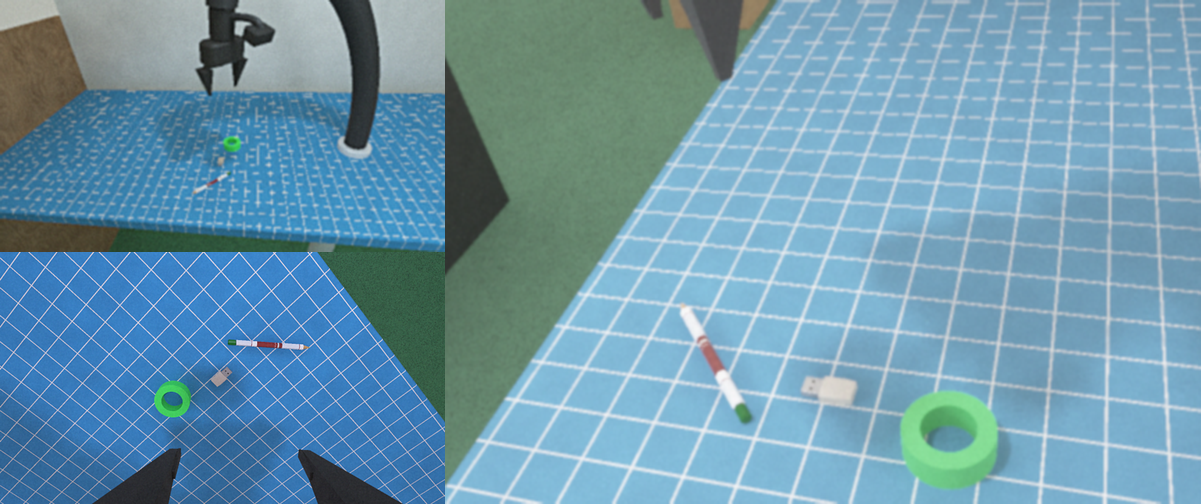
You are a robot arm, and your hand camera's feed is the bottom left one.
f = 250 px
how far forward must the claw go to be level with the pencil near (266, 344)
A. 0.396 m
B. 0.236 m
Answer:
B
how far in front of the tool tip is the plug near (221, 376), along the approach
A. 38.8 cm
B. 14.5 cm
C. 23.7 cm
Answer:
C
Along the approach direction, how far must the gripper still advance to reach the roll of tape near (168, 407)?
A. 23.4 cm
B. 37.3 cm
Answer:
A
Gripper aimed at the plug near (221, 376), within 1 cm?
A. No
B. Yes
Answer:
A
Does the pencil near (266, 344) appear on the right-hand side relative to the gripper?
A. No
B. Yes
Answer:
B
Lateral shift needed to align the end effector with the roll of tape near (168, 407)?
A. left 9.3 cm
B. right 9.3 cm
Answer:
A
